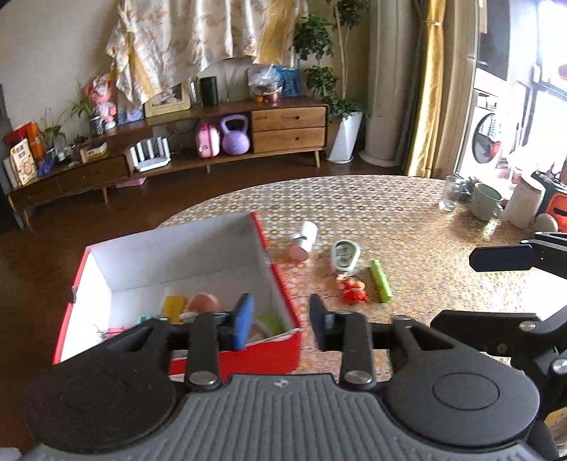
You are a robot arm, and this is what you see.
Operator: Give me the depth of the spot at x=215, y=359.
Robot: Roughly 6.9 cm
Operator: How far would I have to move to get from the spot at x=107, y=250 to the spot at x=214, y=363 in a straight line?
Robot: Roughly 37.6 cm
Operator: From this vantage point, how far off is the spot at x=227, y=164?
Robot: Roughly 190.7 cm
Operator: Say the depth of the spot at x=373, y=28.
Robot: Roughly 135.0 cm
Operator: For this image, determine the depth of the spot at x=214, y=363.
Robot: Roughly 6.7 cm
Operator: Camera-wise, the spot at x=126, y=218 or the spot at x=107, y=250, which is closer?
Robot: The spot at x=107, y=250
